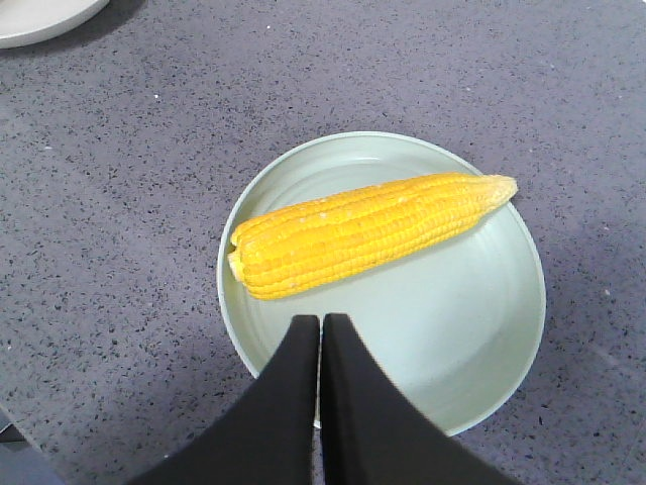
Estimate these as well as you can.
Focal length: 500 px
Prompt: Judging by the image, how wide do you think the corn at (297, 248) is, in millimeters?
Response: 45 mm

